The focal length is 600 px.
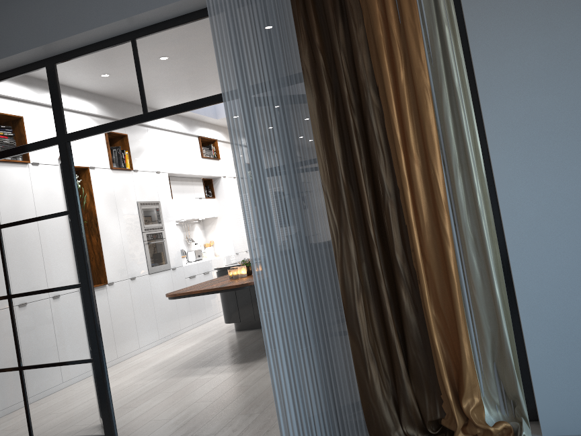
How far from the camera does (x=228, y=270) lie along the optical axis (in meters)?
6.63

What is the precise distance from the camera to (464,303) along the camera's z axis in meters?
3.07

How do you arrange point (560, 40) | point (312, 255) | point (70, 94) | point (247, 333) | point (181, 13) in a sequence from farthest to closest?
point (247, 333)
point (70, 94)
point (181, 13)
point (312, 255)
point (560, 40)

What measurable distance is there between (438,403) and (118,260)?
17.4ft

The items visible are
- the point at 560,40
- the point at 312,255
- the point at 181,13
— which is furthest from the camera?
the point at 181,13

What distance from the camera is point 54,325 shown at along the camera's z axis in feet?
13.7

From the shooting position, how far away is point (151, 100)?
389 cm

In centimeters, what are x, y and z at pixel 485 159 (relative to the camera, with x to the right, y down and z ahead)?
(106, -32, 326)

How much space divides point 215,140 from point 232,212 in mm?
1368

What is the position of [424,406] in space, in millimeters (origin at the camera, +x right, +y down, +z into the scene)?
(677, 952, 3041)

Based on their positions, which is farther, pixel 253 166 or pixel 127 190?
pixel 127 190

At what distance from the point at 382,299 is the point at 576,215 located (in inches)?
40.4

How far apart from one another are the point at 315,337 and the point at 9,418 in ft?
8.39

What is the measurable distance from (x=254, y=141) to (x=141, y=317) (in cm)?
497

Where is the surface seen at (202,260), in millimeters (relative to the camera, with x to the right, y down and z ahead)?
(-1551, 741, 10508)

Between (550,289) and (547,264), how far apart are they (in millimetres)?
128

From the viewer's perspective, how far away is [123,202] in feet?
25.5

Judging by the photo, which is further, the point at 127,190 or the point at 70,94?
the point at 127,190

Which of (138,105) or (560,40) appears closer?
(560,40)

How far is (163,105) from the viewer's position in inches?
152

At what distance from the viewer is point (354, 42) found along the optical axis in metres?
3.13

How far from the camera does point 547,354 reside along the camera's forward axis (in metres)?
3.01

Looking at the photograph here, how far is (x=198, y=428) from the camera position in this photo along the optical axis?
4.10 m
